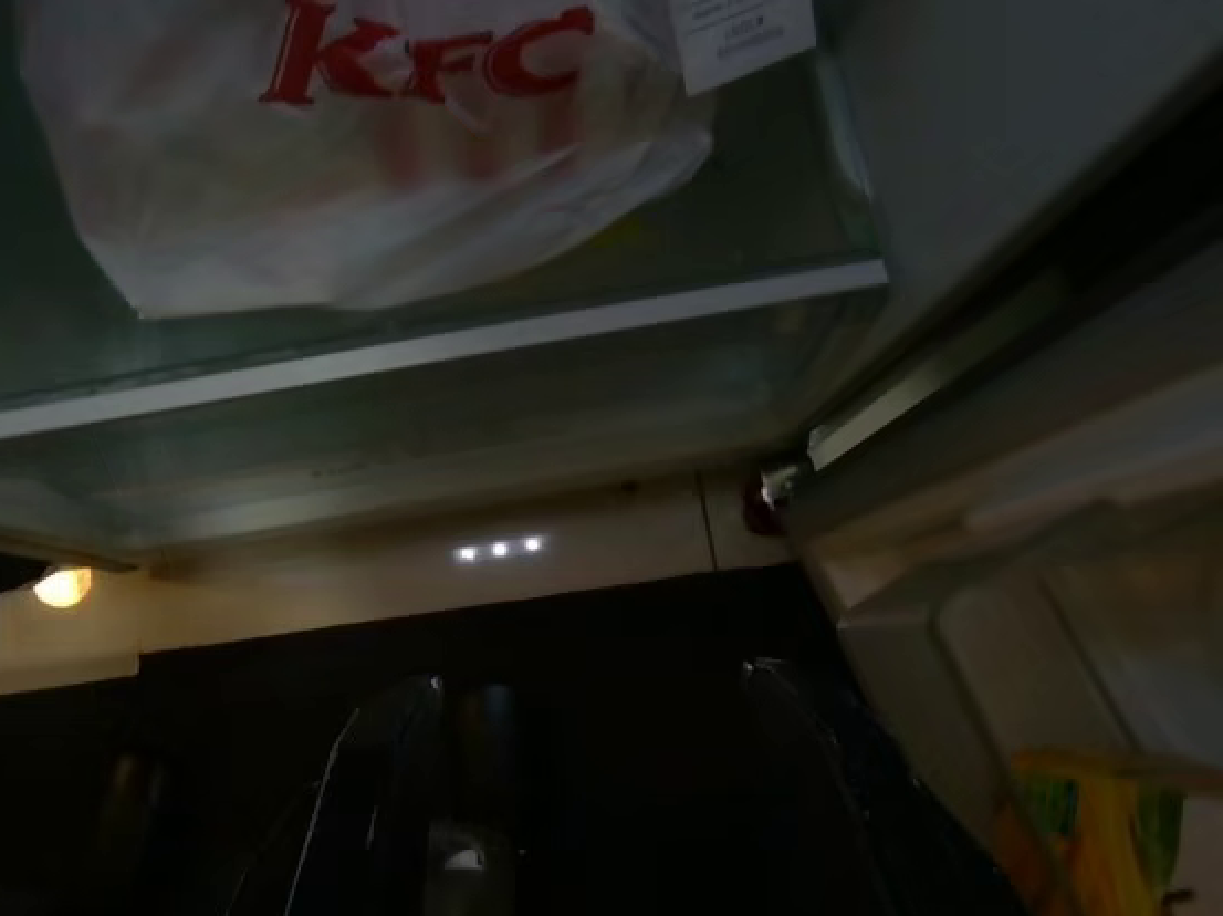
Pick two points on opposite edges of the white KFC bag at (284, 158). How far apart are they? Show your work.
True span ≈ 21.1 cm
Endpoints: (54, 158), (704, 158)
Apparent span = 704 - 54 = 650 px
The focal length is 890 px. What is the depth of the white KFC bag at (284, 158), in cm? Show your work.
Depth = focal length · true span / apparent span = 890 · 21.1 / 650 = 28.9 cm
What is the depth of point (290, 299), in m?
0.322
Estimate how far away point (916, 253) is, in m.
0.309
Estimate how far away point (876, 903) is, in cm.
7.2
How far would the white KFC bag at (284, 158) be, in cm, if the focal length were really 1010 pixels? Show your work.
Depth = focal length · true span / apparent span = 1010 · 21.1 / 650 = 32.8 cm
